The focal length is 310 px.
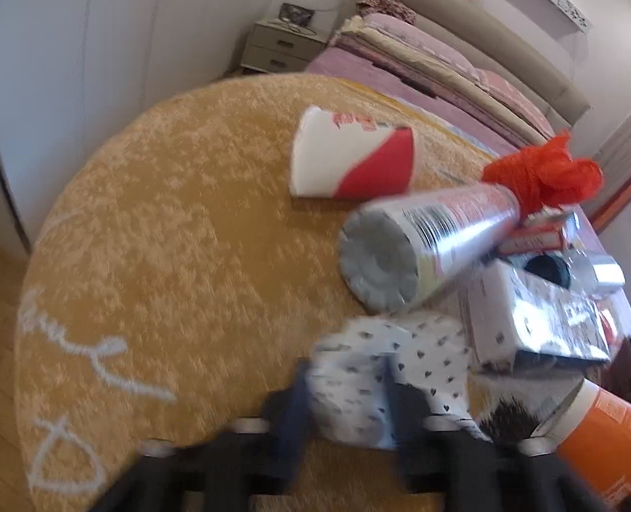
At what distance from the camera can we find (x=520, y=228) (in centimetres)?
20.7

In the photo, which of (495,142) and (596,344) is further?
(495,142)

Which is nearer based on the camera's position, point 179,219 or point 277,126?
point 179,219

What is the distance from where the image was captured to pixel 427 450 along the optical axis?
0.06 m

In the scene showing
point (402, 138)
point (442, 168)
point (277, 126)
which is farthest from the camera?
point (442, 168)

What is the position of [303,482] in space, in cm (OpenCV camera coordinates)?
(-0.7, 8.3, 9.4)

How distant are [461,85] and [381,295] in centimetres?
157.5

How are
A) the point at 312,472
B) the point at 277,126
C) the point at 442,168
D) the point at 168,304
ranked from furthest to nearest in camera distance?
the point at 442,168
the point at 277,126
the point at 168,304
the point at 312,472

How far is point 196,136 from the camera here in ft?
0.60

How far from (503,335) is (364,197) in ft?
0.35

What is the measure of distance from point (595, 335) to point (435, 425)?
0.624 ft

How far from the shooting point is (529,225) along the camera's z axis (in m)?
0.20

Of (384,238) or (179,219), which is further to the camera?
(179,219)

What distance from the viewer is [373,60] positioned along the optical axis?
4.053ft

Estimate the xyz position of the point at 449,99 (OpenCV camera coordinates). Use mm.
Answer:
(625, -786, 1299)

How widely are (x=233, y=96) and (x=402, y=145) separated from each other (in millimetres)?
141

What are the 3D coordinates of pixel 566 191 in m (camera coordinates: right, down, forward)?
(0.185, -0.055, 0.177)

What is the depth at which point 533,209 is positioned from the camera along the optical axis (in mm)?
207

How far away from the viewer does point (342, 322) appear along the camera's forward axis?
14.1 centimetres

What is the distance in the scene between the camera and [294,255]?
0.15 m

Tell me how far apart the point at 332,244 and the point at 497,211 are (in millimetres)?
105

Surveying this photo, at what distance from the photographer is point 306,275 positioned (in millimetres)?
151

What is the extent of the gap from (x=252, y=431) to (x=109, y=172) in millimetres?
159
